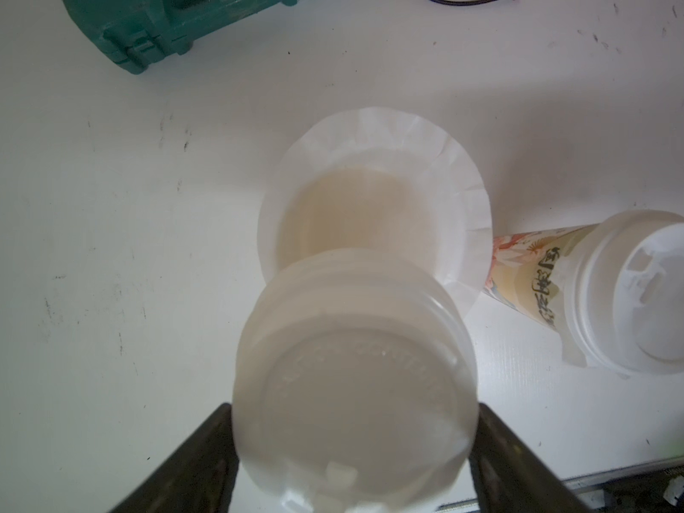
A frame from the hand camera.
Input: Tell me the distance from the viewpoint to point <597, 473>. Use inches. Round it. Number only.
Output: 14
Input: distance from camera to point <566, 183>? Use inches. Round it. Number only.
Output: 13
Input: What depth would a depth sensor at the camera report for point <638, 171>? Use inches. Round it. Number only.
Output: 13
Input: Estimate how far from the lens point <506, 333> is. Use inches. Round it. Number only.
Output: 13
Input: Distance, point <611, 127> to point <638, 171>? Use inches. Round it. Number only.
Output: 2
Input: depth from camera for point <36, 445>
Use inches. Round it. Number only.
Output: 13
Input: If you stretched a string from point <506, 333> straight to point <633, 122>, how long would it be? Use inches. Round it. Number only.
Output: 11
